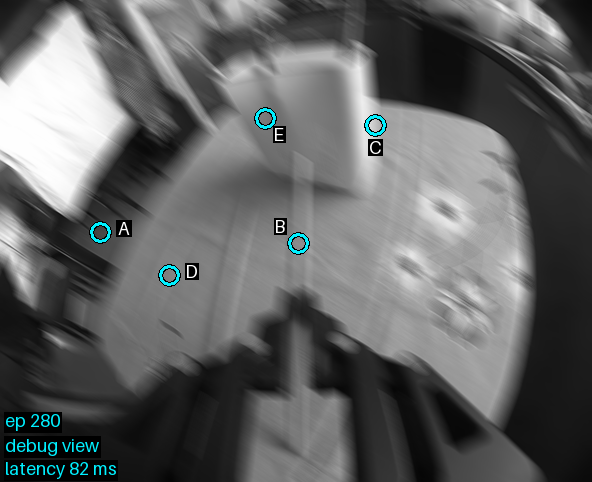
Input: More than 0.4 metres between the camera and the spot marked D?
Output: Nope
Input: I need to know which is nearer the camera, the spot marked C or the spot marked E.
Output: The spot marked E
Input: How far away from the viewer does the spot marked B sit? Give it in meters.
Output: ~0.135 metres
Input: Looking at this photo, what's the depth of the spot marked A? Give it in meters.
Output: ~1.843 metres
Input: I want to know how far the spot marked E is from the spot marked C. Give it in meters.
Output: ~0.194 metres
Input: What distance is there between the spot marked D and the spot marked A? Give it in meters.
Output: ~2.507 metres
